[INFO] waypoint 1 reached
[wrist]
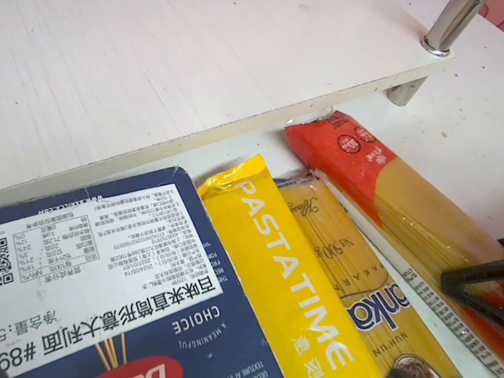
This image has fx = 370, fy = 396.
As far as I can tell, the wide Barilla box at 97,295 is 15.8 cm from the camera.
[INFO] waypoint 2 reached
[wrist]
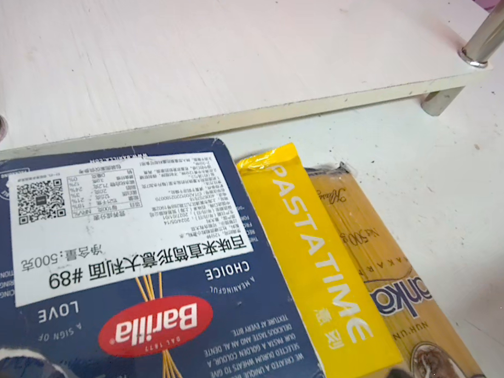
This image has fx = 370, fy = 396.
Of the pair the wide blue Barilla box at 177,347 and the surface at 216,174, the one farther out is the surface at 216,174.
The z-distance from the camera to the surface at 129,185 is 18.9 cm.
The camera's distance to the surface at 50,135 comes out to 20.4 cm.
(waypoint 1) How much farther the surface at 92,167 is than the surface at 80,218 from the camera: 3.3 cm.
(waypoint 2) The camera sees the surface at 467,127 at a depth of 46.2 cm.
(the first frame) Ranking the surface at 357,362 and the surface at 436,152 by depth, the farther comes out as the surface at 436,152.
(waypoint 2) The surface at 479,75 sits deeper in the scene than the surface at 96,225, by 24.9 cm.
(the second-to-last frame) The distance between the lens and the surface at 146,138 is 23.0 cm.
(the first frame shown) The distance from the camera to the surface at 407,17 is 44.2 cm.
